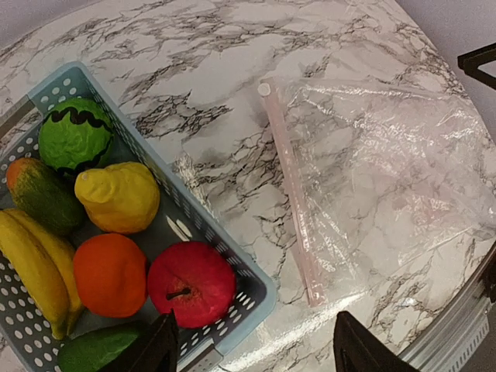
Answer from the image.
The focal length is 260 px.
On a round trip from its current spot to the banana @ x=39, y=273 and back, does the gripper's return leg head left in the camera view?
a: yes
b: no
b
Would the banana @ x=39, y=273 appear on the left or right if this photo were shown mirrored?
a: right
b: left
a
